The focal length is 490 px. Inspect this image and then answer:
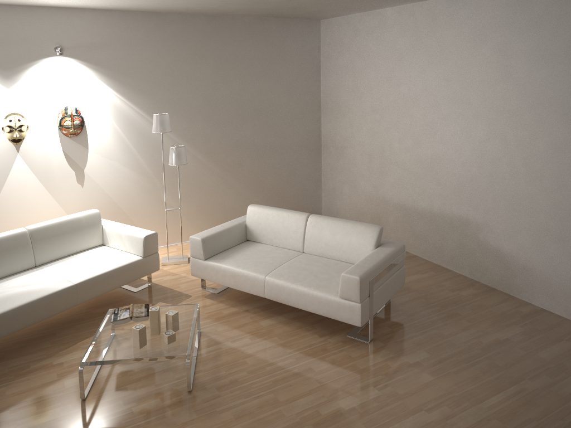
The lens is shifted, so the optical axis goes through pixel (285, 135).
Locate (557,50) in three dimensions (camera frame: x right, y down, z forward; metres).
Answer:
(2.21, -0.69, 3.96)

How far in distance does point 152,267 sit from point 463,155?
323 centimetres

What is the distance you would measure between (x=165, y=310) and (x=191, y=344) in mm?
570

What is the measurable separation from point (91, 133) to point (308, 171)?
294 centimetres

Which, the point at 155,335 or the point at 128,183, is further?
the point at 128,183

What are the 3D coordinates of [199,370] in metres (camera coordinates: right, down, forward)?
(-0.60, 1.65, 3.44)

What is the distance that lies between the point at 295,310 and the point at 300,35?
12.2 ft

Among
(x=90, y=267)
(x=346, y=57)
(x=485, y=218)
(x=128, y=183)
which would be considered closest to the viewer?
(x=90, y=267)

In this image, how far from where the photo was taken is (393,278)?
4086mm

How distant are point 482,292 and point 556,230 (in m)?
0.93

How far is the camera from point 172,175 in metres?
5.92

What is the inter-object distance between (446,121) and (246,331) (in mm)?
2824

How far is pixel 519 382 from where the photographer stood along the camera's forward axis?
3.24 metres

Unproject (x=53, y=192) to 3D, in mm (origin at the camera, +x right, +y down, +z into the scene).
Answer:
(-2500, 611, 5268)

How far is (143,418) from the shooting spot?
297 cm

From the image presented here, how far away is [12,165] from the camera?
5.04m

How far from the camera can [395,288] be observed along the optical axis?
4141 mm

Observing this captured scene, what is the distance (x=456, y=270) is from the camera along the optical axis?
5.05m

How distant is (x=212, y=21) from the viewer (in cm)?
599

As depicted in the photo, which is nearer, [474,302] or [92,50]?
[474,302]

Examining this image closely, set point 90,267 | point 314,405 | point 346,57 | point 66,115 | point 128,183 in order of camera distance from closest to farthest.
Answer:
point 314,405, point 90,267, point 66,115, point 128,183, point 346,57

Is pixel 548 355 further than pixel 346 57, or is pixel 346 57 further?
pixel 346 57

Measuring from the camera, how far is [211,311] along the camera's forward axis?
4301mm
